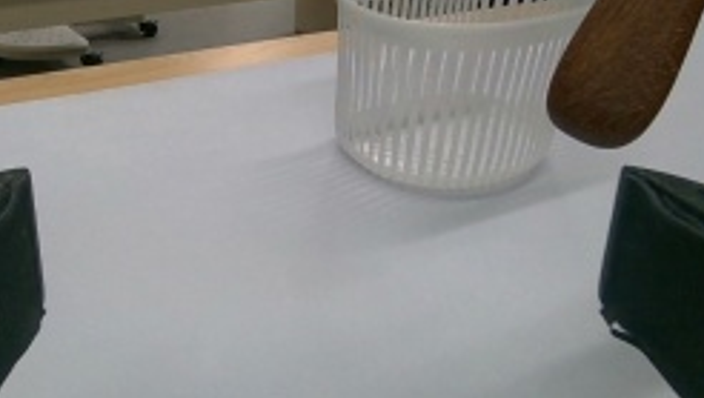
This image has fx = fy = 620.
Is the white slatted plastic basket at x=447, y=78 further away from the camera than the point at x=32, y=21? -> no
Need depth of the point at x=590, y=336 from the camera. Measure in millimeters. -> Its depth is about 265 millimeters.
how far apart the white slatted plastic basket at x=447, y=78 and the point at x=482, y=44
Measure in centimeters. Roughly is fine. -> About 2 centimeters, straight-line.
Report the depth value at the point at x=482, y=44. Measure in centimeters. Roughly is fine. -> Looks like 29 centimeters.
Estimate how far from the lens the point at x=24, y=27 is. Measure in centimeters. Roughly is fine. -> Estimated at 128 centimeters.
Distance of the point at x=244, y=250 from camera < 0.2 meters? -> no
